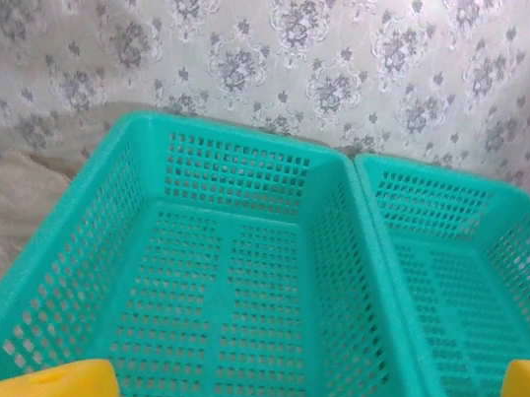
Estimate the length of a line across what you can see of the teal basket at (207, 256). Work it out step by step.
True size ~ 25.9 cm
Opposite edges: (3, 279), (388, 291)
Size in the image = sqrt((388 - 3)**2 + (291 - 279)**2) = 385 px
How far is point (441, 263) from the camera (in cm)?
53.0
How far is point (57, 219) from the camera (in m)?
0.275
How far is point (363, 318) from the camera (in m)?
0.315
